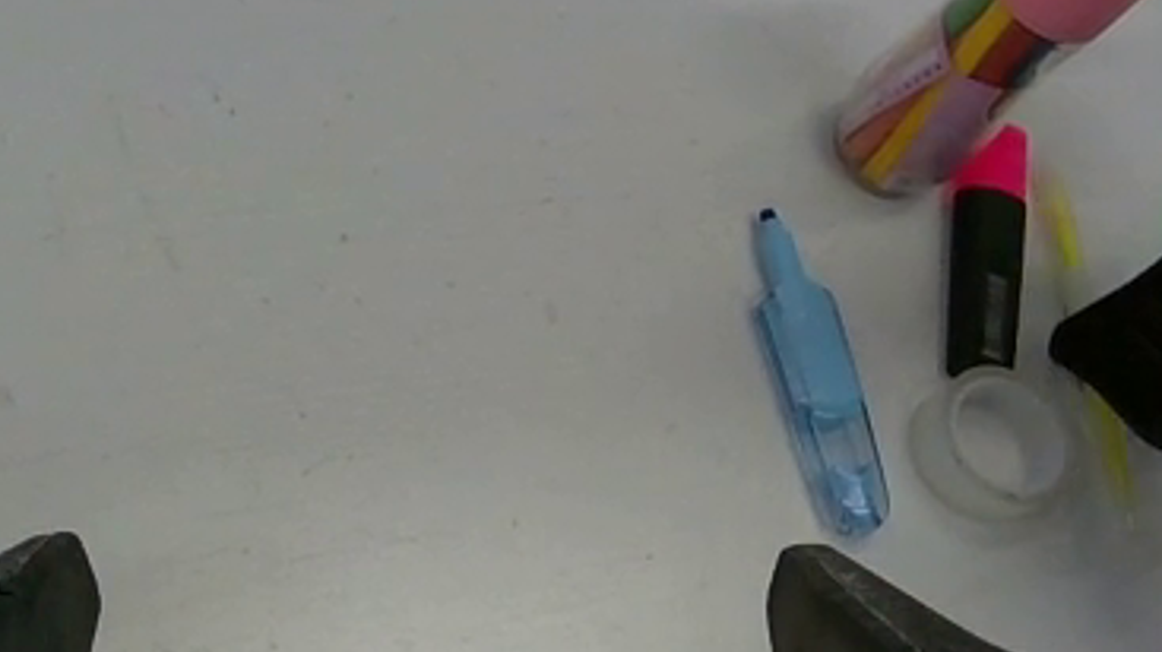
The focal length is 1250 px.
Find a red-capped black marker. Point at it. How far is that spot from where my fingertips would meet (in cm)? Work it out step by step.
Where the fingertips would meet: pixel (425, 570), depth ≈ 14.9 cm
Red-capped black marker: pixel (989, 194), depth ≈ 44.8 cm
Forward = object depth − fingertip depth = 44.8 − 14.9 = 29.9 cm
Right of the fingertips ≈ 19.3 cm
Down from the fingertips ≈ -10.2 cm
Distance = √(forward² + right² + down²) = √(29.9² + 19.3² + (-10.2)²) = 37.0 cm
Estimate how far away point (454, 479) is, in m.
0.37
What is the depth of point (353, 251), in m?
0.39
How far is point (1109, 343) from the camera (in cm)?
40.8
